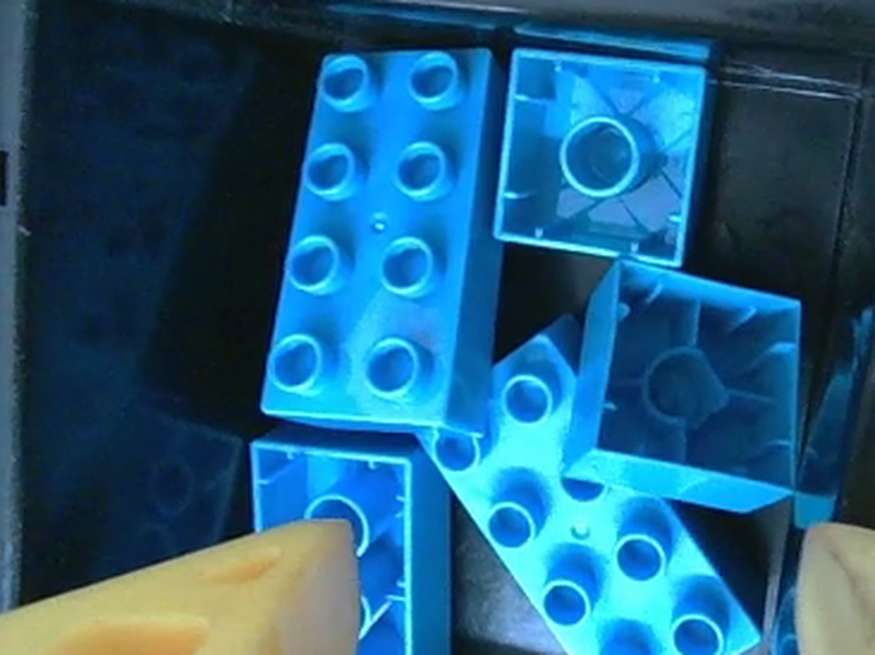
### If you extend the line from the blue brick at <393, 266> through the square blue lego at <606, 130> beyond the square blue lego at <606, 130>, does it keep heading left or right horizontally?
right

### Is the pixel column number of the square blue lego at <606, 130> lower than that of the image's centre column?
no

